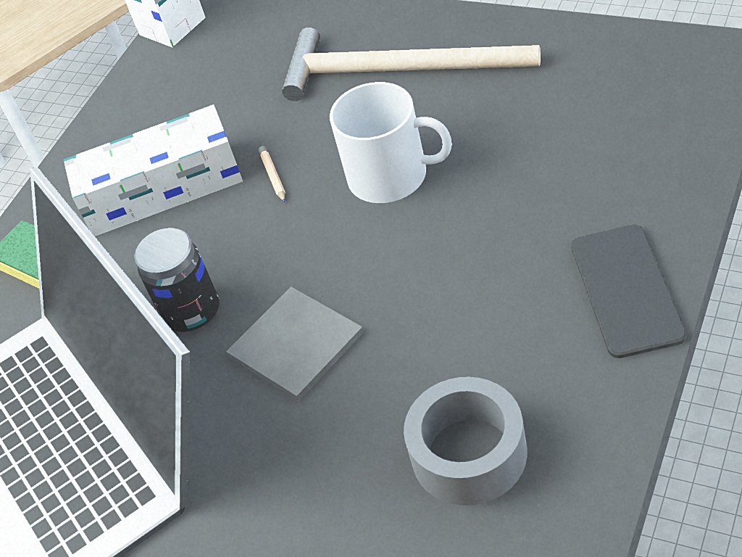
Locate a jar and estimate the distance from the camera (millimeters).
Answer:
[177, 279], 1223 millimeters

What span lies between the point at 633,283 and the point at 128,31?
211.9cm

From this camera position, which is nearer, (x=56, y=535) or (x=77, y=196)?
(x=56, y=535)

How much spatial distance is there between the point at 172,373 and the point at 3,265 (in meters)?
0.429

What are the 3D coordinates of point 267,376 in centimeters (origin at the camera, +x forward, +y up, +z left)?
(121.7, -9.9, 10.4)

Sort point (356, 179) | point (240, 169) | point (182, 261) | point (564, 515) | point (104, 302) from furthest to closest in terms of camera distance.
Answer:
1. point (240, 169)
2. point (356, 179)
3. point (182, 261)
4. point (104, 302)
5. point (564, 515)

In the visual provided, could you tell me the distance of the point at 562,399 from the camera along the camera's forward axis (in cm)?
114.7

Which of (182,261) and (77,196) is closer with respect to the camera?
(182,261)

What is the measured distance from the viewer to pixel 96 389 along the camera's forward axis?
1.237 m

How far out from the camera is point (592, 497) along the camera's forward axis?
107.5 centimetres

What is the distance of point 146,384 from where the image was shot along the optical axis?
1.106 m

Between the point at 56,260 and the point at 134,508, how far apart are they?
0.872ft

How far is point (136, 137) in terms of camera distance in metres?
1.407

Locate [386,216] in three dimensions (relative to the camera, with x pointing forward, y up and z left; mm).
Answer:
(1344, 69, -17)

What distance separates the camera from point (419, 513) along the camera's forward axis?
1.096 metres

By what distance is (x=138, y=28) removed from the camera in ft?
5.373

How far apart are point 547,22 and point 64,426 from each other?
0.764 metres

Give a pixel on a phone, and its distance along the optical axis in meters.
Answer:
(627, 291), 1.204 meters

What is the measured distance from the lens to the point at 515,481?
1.096m
